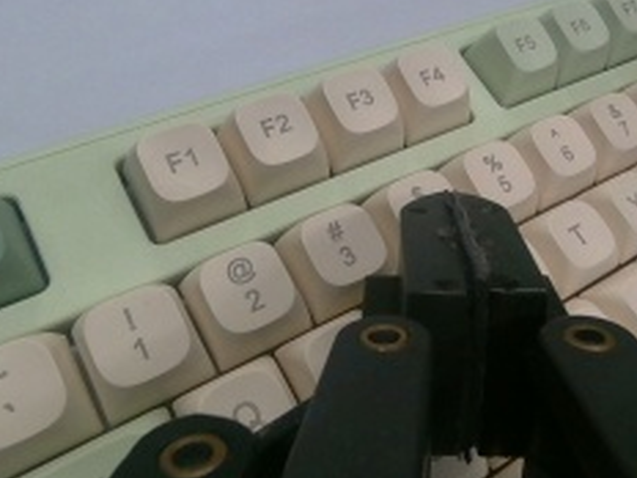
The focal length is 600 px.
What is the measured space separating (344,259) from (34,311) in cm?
5.2

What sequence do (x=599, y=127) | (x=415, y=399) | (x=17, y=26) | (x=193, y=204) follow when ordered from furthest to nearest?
(x=17, y=26), (x=599, y=127), (x=193, y=204), (x=415, y=399)

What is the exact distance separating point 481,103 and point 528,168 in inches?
0.98

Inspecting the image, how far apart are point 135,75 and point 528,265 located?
0.432ft

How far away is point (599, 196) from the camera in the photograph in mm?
123

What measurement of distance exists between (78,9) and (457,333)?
0.523ft

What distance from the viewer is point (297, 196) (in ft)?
0.39

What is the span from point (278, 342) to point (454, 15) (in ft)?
0.48

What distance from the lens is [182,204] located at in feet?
0.35

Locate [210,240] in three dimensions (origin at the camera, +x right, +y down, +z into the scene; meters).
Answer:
(-0.019, 0.000, 0.112)

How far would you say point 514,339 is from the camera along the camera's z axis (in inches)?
2.88

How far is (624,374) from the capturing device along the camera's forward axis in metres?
0.06

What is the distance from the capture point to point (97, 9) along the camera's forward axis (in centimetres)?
18.2

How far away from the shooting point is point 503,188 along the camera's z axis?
11.8 centimetres

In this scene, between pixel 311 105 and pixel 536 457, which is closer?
pixel 536 457

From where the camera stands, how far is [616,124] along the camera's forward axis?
0.425ft

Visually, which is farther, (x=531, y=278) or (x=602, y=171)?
(x=602, y=171)

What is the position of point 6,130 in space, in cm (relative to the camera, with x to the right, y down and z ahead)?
(-7.7, -2.7, 15.7)

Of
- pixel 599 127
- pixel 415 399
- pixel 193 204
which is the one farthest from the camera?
pixel 599 127

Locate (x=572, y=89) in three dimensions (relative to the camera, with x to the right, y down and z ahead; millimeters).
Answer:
(64, -37, 142)

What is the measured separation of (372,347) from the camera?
2.74 inches

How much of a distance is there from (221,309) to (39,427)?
0.03 meters
